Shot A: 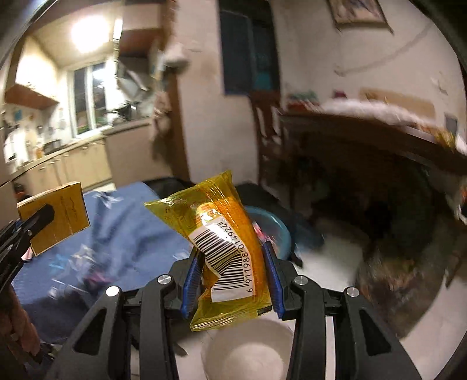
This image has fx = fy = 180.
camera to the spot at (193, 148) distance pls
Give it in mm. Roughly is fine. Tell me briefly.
1247 millimetres, roughly.
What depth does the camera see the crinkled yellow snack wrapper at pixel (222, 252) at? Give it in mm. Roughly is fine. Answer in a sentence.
Its depth is about 103 millimetres.
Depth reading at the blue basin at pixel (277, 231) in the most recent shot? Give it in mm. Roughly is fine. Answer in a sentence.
I'd say 582 millimetres.
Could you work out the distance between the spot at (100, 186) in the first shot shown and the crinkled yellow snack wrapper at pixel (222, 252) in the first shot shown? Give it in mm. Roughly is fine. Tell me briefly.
Straight line: 3065 millimetres.
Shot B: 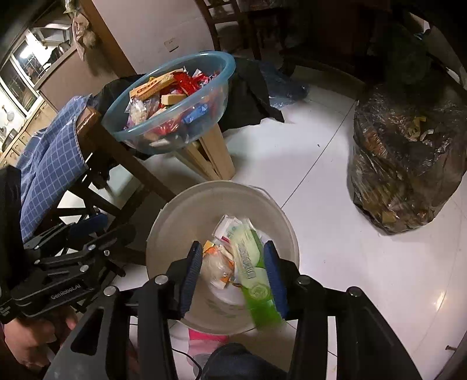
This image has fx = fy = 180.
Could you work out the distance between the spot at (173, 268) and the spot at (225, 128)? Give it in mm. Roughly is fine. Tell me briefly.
Roughly 725 millimetres.
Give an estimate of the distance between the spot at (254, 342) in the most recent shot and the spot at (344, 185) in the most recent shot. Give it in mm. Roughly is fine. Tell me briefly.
~549 millimetres
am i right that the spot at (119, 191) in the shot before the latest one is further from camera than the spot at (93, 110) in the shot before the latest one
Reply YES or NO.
NO
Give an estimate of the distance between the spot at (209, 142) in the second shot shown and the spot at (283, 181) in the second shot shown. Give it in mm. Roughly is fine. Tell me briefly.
271 millimetres or so.
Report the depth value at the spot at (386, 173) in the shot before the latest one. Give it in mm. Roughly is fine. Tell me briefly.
Maybe 467 millimetres.
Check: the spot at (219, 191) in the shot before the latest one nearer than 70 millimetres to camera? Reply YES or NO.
NO
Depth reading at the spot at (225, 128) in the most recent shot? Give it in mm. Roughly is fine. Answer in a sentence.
It's 728 millimetres away.
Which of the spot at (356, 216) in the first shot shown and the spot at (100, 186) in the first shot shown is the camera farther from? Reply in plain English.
Looks like the spot at (100, 186) in the first shot shown.
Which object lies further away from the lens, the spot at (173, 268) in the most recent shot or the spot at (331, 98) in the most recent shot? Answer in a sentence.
That would be the spot at (331, 98) in the most recent shot.
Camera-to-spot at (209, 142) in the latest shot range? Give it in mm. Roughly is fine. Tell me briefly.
About 444 millimetres from the camera.
